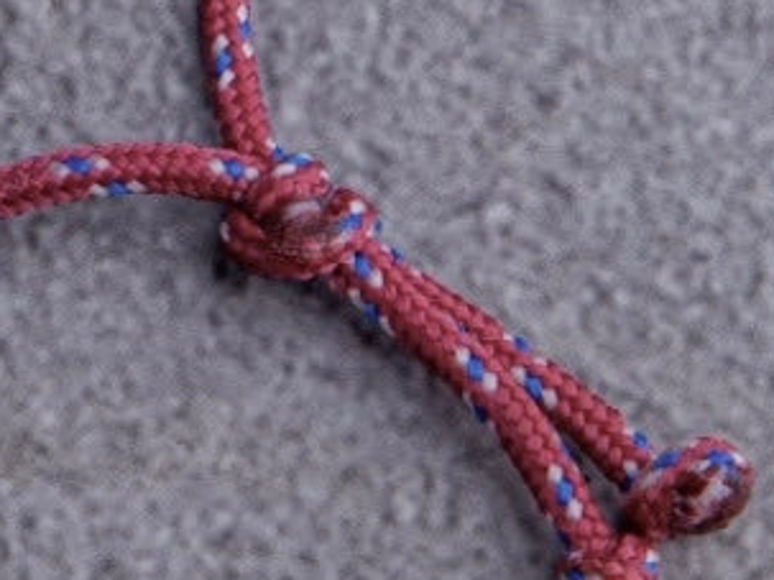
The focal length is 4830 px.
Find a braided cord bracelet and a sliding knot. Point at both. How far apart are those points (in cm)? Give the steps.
Braided cord bracelet: at (236, 169), depth ≈ 31.4 cm
Sliding knot: at (295, 221), depth ≈ 31.3 cm
Difference across the image ≈ 0.5 cm
Depth difference = 31.4 − 31.3 = 0.1 cm
Straight-line distance = √(difference across the image² + depth difference²) = √(0.5² + 0.1²) = 0.5 cm
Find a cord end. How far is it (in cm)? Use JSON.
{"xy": [690, 489], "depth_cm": 31.3}
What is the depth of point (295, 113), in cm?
32.5
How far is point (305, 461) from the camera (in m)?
0.321
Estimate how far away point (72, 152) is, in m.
0.316
